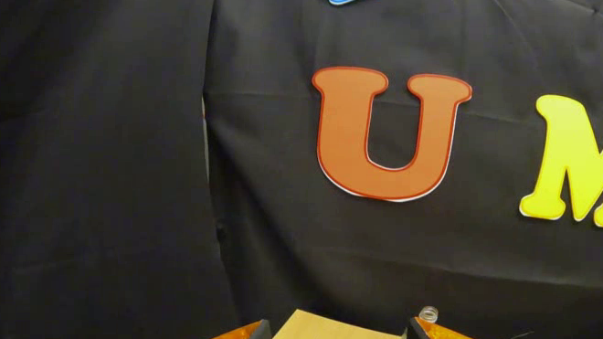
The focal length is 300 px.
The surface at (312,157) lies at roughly 63 cm from the camera.
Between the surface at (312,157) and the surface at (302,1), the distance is 43 cm.
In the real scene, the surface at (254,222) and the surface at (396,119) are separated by 44 cm, point to point.
